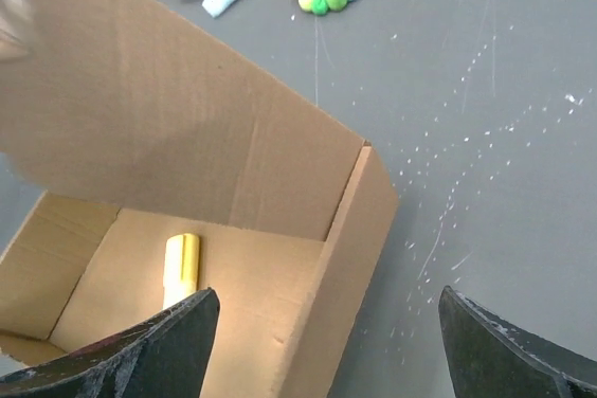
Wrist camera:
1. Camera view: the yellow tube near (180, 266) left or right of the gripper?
left
